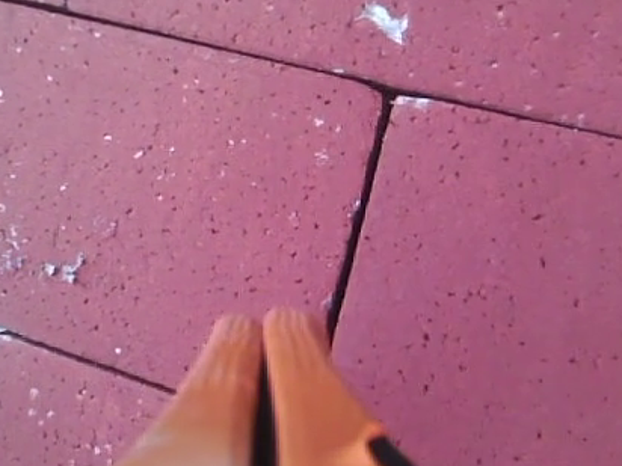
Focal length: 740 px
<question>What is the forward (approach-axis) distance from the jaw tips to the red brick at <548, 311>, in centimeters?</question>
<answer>Roughly 10cm ahead of the tips.</answer>
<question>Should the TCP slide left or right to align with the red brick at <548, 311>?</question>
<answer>My answer: right.</answer>
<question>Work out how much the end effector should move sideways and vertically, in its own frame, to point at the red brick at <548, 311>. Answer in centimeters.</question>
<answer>The gripper should go 9cm right and 5cm down.</answer>
